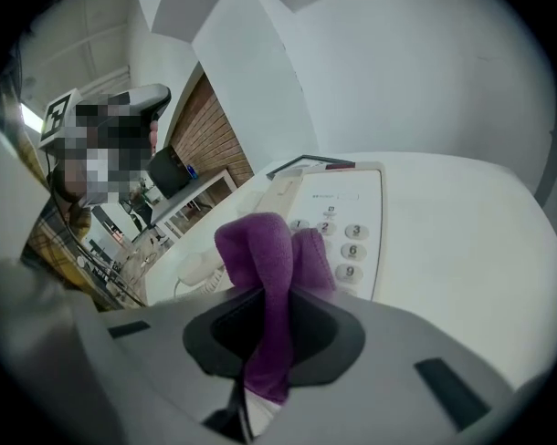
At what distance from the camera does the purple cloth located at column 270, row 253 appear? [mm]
96 mm
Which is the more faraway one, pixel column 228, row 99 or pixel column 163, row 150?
Pixel column 163, row 150
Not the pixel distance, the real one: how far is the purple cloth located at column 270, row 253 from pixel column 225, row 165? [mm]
1419 mm
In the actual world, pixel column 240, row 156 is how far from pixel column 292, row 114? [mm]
780 mm
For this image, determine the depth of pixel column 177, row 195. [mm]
1217 mm
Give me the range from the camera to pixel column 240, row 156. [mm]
1033 mm
